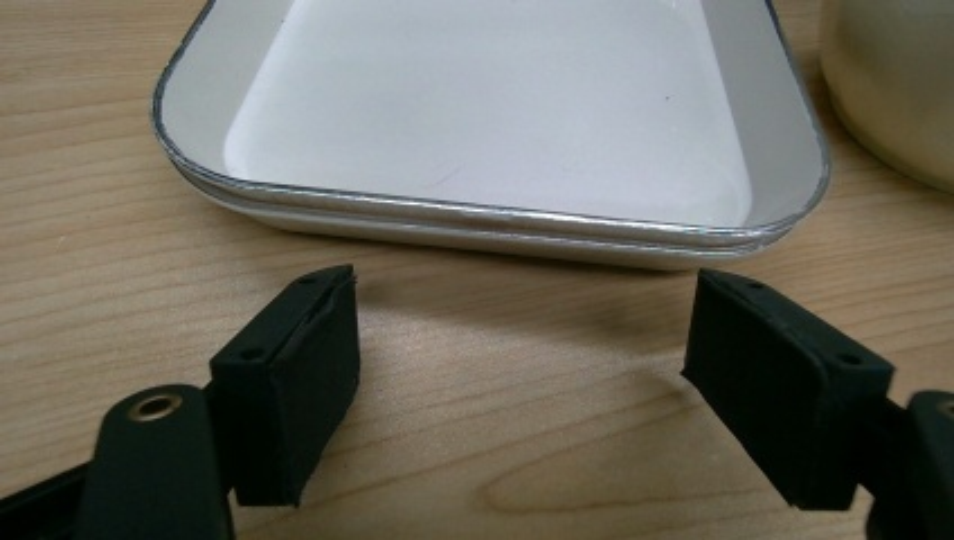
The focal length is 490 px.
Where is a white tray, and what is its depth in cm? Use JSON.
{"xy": [581, 129], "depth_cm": 13.7}
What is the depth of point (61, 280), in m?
0.110
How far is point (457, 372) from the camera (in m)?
0.105
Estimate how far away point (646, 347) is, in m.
0.111
